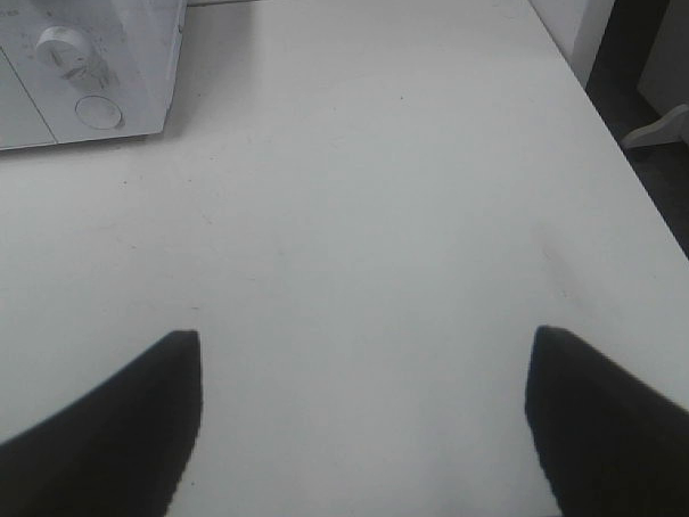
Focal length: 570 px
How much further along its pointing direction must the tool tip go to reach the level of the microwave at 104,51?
363 mm
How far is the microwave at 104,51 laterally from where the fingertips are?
Left: 194 mm
